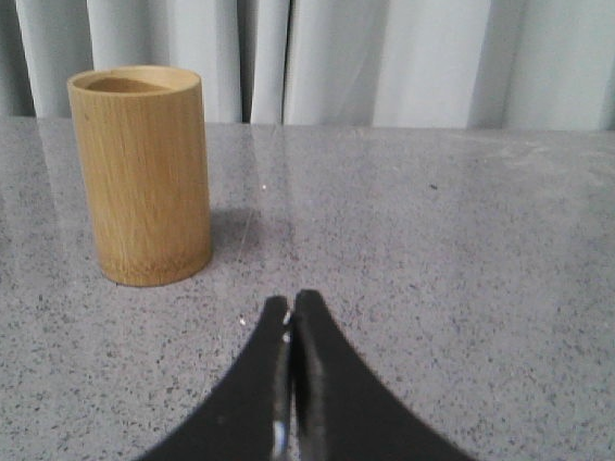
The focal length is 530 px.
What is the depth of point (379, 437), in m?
0.06
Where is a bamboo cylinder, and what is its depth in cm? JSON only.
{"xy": [137, 115], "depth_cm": 29.8}
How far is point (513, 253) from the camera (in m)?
0.40
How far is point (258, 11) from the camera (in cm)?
64.5
